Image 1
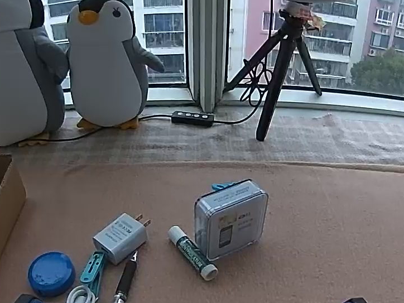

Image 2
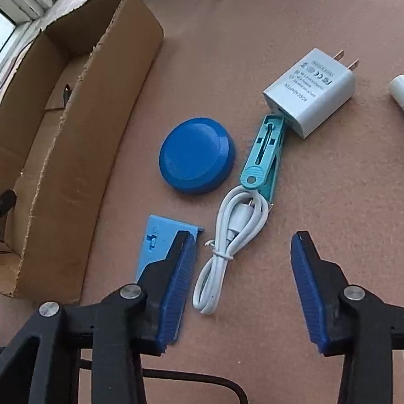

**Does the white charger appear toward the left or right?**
right

